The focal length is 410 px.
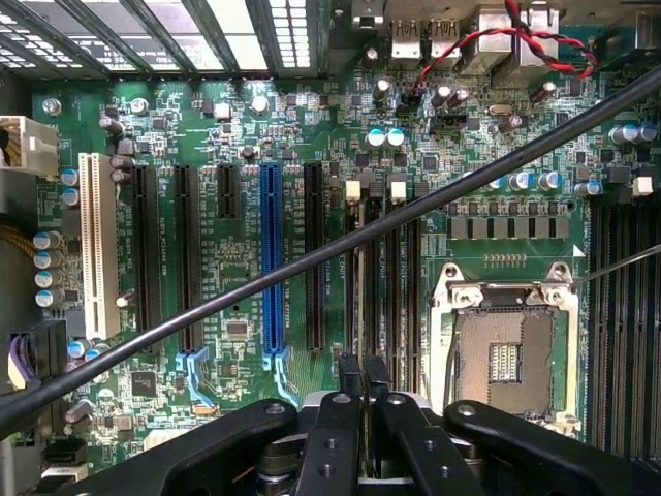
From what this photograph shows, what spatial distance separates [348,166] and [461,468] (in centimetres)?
15.1

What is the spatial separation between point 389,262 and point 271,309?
62 mm

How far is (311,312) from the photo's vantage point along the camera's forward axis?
20.1 centimetres

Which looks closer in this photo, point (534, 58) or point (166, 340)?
point (534, 58)

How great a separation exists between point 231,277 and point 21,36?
127mm

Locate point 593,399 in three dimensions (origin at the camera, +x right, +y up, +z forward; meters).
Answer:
(0.137, -0.076, 0.208)

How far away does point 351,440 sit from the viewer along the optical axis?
3.45 inches

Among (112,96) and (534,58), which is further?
(112,96)

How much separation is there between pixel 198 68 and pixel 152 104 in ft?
0.098

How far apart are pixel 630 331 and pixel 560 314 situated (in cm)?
3.8

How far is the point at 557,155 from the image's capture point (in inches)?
8.01

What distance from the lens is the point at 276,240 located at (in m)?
0.196

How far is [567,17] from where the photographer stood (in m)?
0.180

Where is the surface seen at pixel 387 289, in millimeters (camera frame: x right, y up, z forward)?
(29, -18, 203)

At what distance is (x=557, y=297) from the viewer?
0.202 m

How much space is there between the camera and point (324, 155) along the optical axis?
201 millimetres

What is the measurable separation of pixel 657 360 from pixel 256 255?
0.212 metres

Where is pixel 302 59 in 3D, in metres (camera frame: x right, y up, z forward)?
(-0.012, 0.084, 0.177)

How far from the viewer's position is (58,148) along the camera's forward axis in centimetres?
19.6

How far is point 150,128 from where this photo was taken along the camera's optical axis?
0.198m

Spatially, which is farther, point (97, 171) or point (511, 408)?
point (511, 408)
